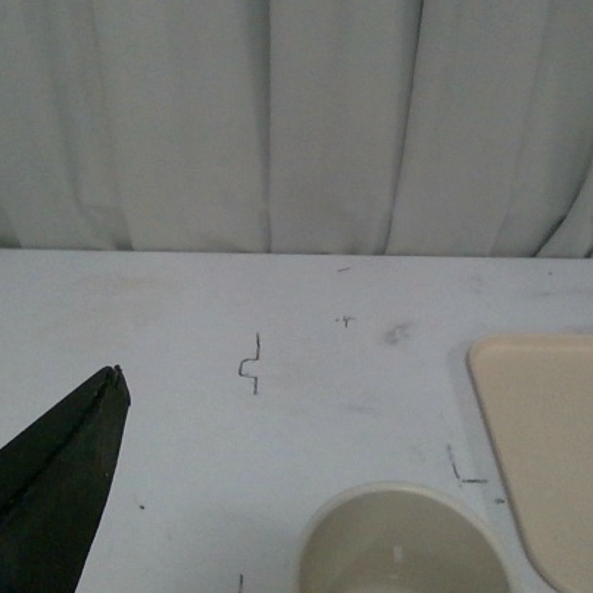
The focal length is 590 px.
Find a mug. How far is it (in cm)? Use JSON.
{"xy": [406, 542], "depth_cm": 30.2}
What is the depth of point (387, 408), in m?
0.436
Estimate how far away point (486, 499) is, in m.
0.372
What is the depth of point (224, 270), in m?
0.591
